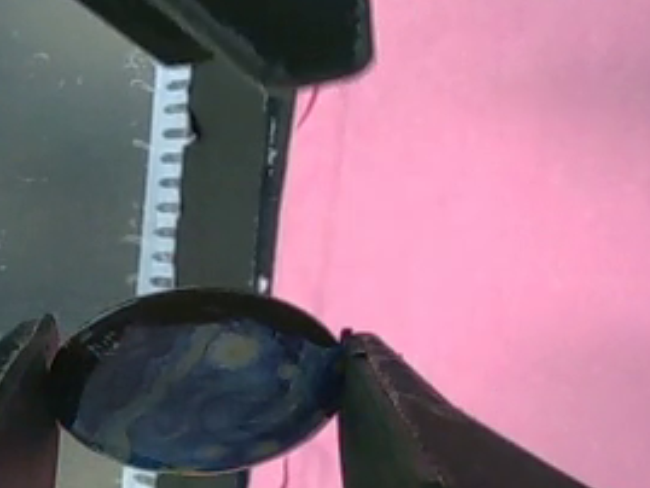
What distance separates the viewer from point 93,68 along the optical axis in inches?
17.61

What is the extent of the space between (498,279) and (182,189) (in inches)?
5.89

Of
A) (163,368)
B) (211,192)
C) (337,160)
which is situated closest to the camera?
(163,368)

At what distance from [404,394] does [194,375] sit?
1.23 inches

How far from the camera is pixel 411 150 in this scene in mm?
347

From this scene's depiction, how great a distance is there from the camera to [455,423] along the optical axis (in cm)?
10.5

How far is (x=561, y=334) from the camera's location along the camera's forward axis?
312 millimetres

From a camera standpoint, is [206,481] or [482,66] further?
[206,481]

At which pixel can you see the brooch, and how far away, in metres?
(199, 385), 0.131 metres

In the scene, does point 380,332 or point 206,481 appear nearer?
point 380,332

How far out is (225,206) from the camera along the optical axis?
1.291 feet

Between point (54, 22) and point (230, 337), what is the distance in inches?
14.99

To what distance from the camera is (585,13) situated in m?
0.315

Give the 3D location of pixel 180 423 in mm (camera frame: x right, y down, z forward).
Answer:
(-21, 26, 134)

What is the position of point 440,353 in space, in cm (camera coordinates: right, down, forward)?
(3.9, 3.8, 33.5)

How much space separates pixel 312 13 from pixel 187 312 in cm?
4.7

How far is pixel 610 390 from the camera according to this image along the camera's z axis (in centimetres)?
30.2

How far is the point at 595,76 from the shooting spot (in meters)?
0.312
